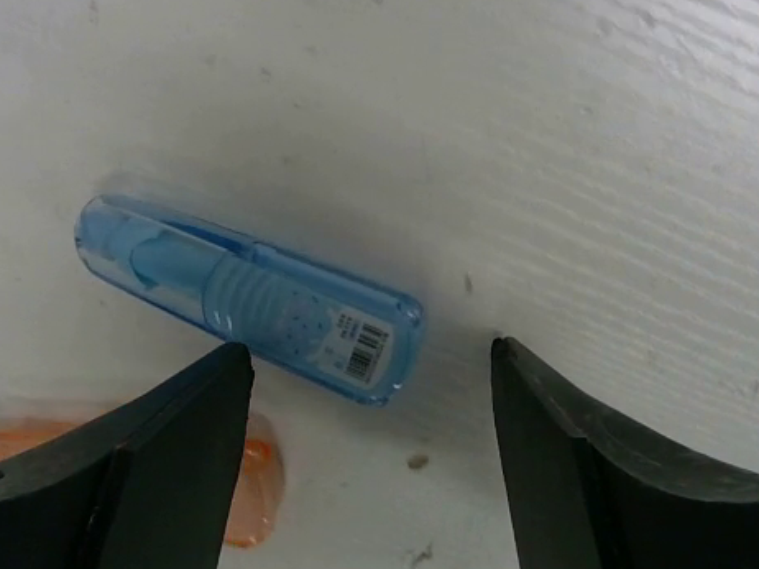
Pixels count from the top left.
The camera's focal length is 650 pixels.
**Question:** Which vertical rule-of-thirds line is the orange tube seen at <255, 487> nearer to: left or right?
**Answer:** left

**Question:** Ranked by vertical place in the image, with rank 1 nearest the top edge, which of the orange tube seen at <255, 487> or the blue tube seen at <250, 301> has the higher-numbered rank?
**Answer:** the orange tube

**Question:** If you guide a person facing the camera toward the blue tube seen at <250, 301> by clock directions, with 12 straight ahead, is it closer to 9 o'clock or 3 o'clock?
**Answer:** 3 o'clock

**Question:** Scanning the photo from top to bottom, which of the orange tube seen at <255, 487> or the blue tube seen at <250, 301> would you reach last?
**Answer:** the orange tube

